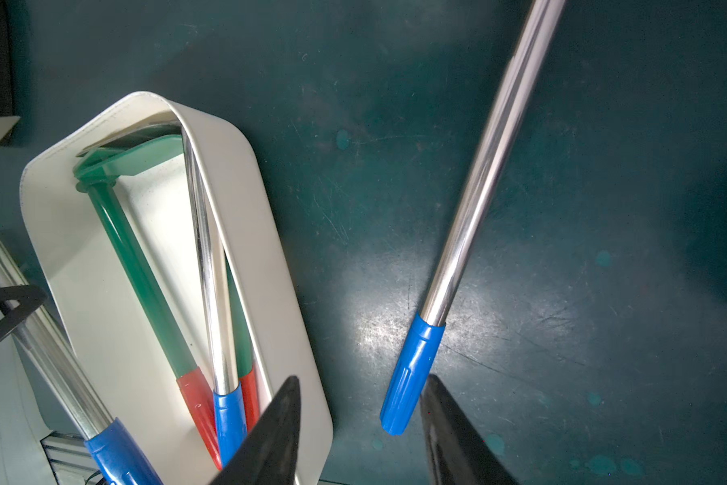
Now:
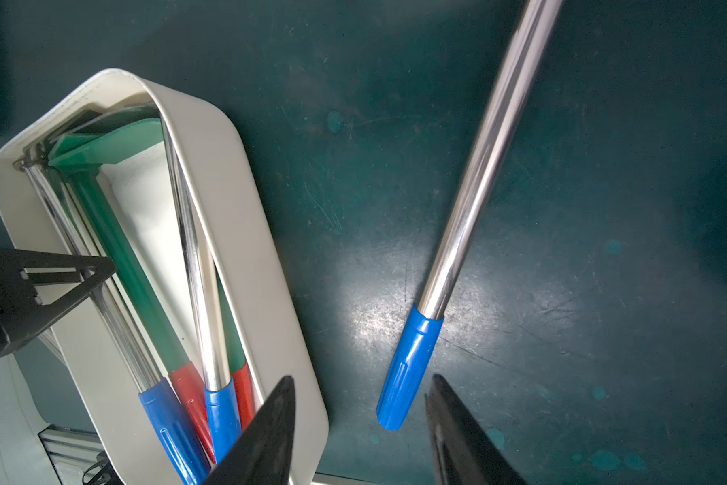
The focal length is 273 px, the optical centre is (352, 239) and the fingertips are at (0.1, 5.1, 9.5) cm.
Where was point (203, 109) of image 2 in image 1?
[222, 126]
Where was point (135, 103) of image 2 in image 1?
[159, 121]
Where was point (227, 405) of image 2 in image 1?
[235, 410]
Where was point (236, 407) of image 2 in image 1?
[243, 412]
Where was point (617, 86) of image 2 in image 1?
[604, 111]
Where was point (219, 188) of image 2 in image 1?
[235, 200]
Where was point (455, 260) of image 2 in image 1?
[456, 269]
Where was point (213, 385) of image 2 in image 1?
[222, 389]
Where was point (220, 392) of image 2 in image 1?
[228, 395]
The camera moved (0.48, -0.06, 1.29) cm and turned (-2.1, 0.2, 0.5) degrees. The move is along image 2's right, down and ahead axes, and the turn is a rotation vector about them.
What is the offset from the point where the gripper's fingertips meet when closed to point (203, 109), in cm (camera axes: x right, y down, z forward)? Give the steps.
Match in image 1: (222, 126)
Lens distortion: small
Without the rotation = (222, 126) rotated by (2.1, -0.2, -0.5) degrees = (218, 115)
Parallax in x = 218 - 203 = 15 px
Pixels from centre = 218 - 352 = -134 px
Depth = (focal length * move right - pixels from centre * move ahead) / parallax = (273 * 0.48 - (-134) * 1.29) / 15 = (131.04 - (-172.86)) / 15 = 303.9 / 15 = 20.3 cm
Right of the camera ~ -11.1 cm
Down from the camera ~ -9.1 cm
Offset = (right, down, depth) - fingertips = (-11.1, -9.1, 20.3) - (0.1, 5.1, 9.5) = (-11.2, -14.2, 10.8) cm
Between the fingers? no
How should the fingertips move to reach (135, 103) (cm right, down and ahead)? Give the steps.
Match in image 1: (159, 121)
Lens distortion: small
Without the rotation = (159, 121) rotated by (2.1, -0.2, -0.5) degrees = (153, 110)
Parallax in x = 153 - 135 = 18 px
Pixels from centre = 153 - 352 = -199 px
Depth = (focal length * move right - pixels from centre * move ahead) / parallax = (273 * 0.48 - (-199) * 1.29) / 18 = (131.04 - (-256.71)) / 18 = 387.75 / 18 = 21.5 cm
Right of the camera ~ -17.1 cm
Down from the camera ~ -10.0 cm
Offset = (right, down, depth) - fingertips = (-17.1, -10.0, 21.5) - (0.1, 5.1, 9.5) = (-17.2, -15.1, 12.0) cm
Between the fingers? no
